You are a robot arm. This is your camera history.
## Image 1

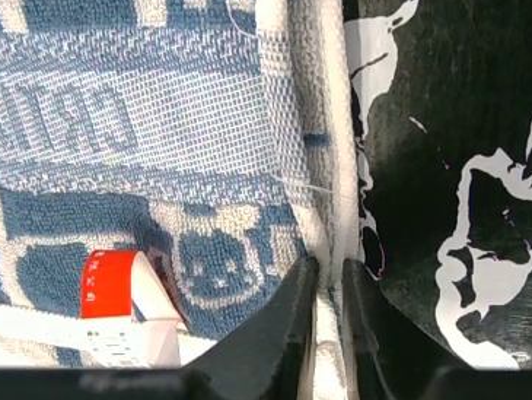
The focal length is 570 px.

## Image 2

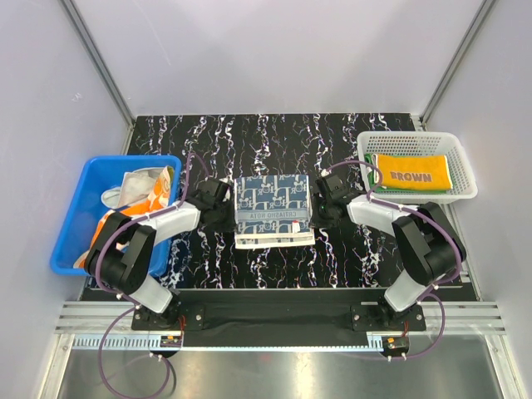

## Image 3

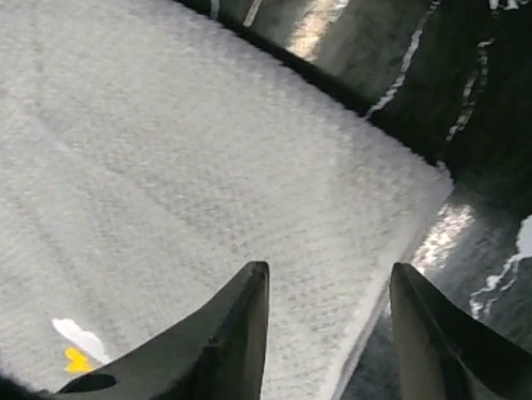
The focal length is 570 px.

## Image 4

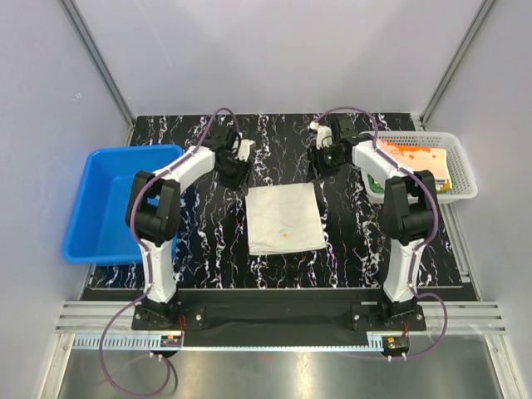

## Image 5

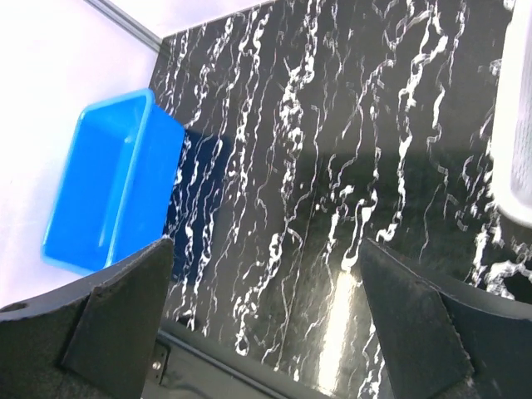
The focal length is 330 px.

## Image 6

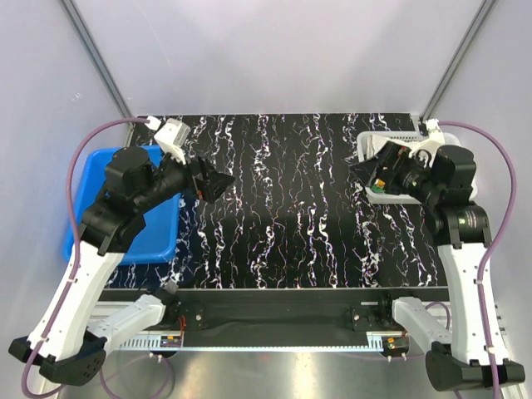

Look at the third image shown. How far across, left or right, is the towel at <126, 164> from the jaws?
It's 88 mm to the left.
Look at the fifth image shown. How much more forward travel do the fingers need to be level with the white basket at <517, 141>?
Around 162 mm forward.
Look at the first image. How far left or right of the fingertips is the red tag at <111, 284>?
54 mm to the left.
